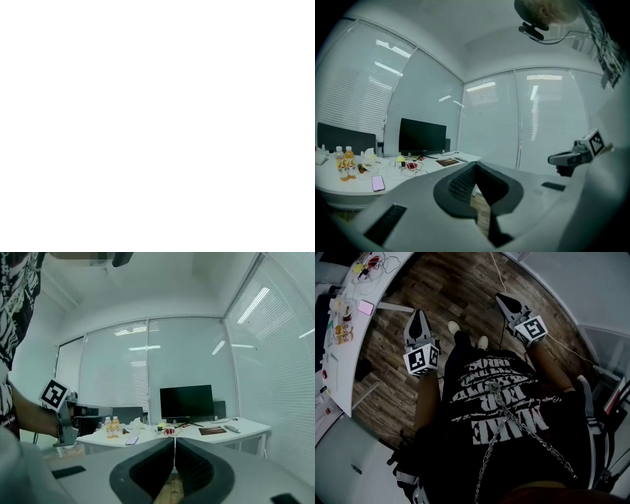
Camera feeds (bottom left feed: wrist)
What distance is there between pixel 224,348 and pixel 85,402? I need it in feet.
approx. 8.0 feet
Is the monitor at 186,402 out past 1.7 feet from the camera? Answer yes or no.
yes
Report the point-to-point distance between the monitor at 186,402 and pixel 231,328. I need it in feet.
approx. 4.3 feet
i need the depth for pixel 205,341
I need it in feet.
approx. 4.6 feet
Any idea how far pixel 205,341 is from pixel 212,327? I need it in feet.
approx. 1.1 feet
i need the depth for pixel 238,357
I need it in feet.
approx. 3.7 feet
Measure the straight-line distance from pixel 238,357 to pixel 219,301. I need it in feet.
approx. 3.8 feet
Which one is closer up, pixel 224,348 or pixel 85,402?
pixel 224,348
